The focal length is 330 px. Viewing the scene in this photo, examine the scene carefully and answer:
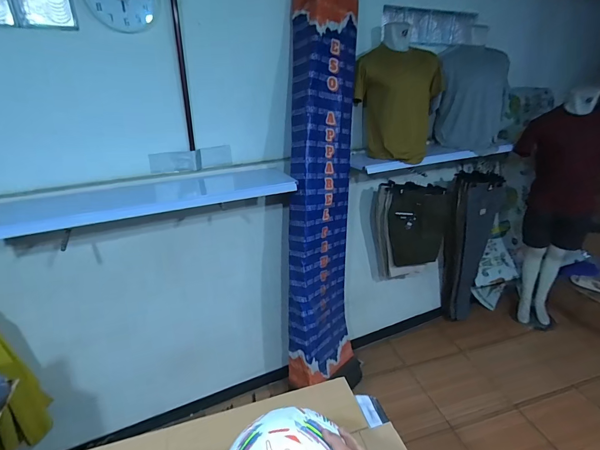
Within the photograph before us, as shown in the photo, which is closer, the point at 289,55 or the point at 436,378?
the point at 289,55

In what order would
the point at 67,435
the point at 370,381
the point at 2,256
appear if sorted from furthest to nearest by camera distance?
1. the point at 370,381
2. the point at 67,435
3. the point at 2,256

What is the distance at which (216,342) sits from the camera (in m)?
1.803

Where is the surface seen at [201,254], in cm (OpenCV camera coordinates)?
(-51.8, 15.6, 171.2)

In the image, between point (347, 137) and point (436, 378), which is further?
point (436, 378)

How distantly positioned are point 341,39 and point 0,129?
147.9 centimetres

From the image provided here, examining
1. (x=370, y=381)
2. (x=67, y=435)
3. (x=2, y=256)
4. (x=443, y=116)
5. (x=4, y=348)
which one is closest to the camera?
(x=4, y=348)

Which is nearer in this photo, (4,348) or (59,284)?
(4,348)

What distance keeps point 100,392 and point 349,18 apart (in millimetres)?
2106

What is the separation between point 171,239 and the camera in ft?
5.359

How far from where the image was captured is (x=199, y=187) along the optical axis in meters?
1.653

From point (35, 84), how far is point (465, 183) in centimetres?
212.9

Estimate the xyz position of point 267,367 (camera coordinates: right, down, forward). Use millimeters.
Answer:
(-182, 805, 1842)

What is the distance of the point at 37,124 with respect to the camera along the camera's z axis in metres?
1.403

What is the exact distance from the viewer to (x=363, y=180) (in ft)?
6.449

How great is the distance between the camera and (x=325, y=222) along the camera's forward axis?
163.9 cm

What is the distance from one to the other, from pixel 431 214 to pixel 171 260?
4.613 feet

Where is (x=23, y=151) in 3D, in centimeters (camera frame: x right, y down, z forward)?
(-117.7, -31.2, 139.3)

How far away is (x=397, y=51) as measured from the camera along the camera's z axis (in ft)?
5.288

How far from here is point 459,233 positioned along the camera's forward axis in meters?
2.012

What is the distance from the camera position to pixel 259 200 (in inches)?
66.47

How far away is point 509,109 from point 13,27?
105.02 inches

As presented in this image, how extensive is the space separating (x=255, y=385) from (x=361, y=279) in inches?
34.61
